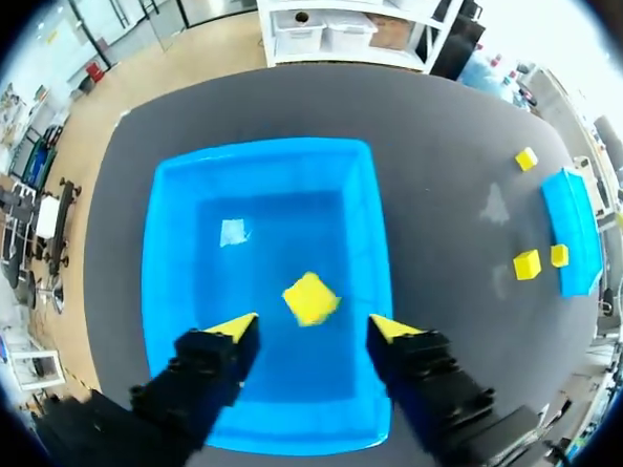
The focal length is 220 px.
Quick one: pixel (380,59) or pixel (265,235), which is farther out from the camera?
Farther: pixel (380,59)
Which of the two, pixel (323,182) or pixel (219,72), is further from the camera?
That would be pixel (219,72).
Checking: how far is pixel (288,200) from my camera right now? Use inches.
I'd estimate 8.2 inches.
